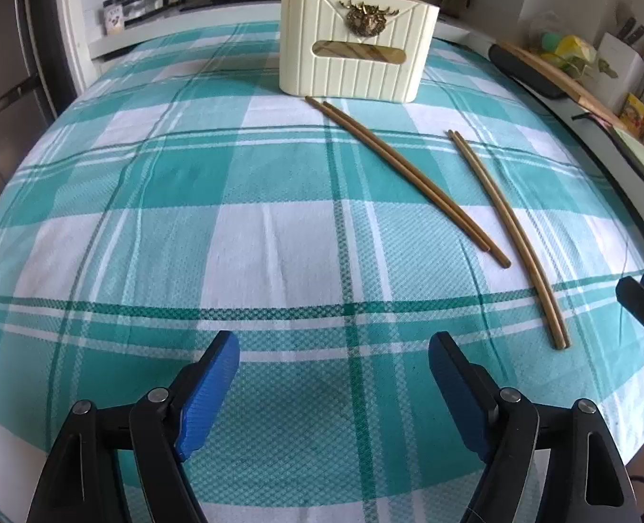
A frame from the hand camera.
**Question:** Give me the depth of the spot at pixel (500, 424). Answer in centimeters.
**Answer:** 6.1 centimeters from the camera.

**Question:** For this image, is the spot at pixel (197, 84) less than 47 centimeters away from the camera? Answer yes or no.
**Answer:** Yes.

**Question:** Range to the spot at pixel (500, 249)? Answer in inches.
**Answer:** I'd say 7.2 inches.

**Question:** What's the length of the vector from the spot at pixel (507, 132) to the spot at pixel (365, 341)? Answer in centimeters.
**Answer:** Roughly 33.5 centimeters.

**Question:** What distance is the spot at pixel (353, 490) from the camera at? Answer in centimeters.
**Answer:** Its depth is about 9.9 centimeters.

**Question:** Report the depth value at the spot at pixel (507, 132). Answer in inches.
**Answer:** The depth is 11.6 inches.

